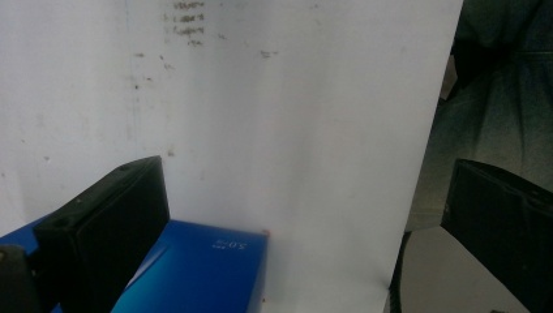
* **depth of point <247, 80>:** 0.274 m
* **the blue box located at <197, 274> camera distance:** 0.248 m
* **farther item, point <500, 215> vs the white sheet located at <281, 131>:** the white sheet located at <281, 131>
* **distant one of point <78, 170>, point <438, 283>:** point <438, 283>
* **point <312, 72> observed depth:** 0.264 m
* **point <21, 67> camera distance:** 0.300 m
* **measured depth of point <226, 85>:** 0.278 m
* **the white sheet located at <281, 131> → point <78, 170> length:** 0.242 m
